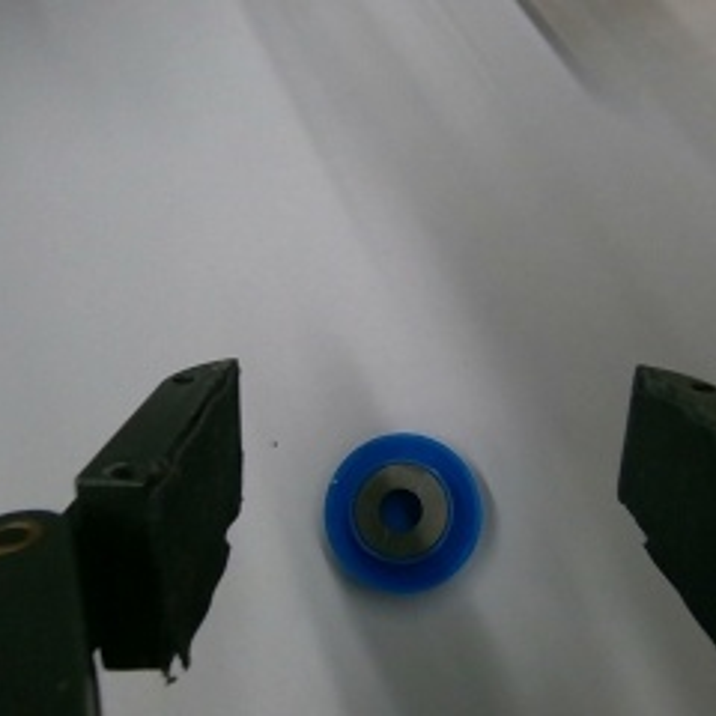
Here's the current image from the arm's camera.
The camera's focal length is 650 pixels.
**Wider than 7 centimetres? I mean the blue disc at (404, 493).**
No.

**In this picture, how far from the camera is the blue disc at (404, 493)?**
Approximately 12 centimetres.

